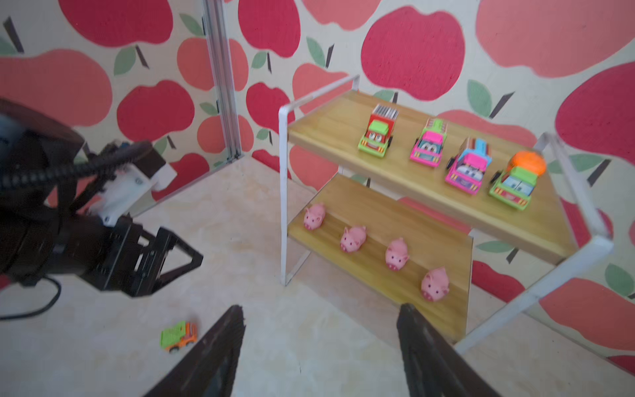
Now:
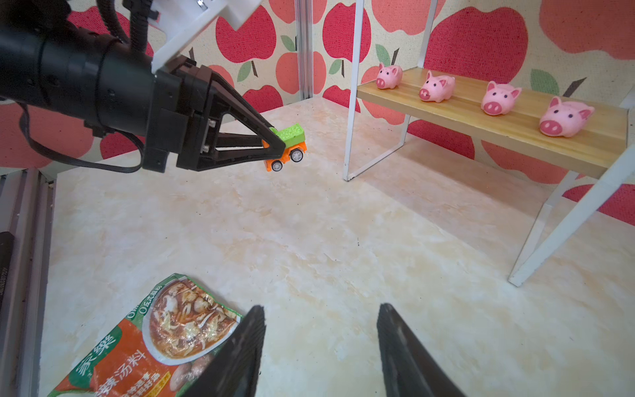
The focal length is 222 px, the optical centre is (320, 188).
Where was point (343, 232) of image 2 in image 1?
[286, 358]
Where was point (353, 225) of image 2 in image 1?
[294, 345]
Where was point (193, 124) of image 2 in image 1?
moved
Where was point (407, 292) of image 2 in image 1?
out of view
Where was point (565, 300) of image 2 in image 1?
hidden
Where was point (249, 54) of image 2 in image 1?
[164, 130]
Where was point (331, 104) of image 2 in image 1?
[262, 168]
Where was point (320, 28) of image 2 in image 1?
[243, 96]
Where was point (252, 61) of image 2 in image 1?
[168, 135]
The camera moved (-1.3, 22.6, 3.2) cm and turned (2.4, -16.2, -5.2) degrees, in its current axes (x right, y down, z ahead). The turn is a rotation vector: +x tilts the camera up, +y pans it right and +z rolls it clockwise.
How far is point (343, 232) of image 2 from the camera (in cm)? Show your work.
In image 1: (286, 358)
Lens distortion: small, but non-square pixels can throw off triangulation
Depth ≈ 34.5 cm
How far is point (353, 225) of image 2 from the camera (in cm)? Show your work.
In image 1: (294, 345)
Lens distortion: small, but non-square pixels can throw off triangulation
Depth ≈ 35.5 cm
